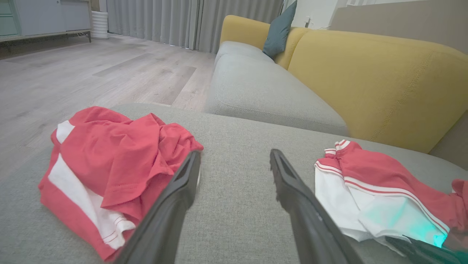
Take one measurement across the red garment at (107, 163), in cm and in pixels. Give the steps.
Physical size: about 15.9 cm
Opposite edges: (61, 220), (149, 114)
Size in pixels = sqrt((149 - 61)^2 + (220 - 114)^2) = 138 px
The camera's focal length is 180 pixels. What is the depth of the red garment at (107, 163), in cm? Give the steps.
Distance = focal length * physical size / size in pixels = 180 * 15.9 / 138 = 20.7 cm
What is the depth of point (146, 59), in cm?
210.3
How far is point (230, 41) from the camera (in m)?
2.376
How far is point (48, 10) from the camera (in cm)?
157.7
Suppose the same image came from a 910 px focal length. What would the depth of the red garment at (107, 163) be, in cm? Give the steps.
Distance = focal length * physical size / size in pixels = 910 * 15.9 / 138 = 104.8 cm
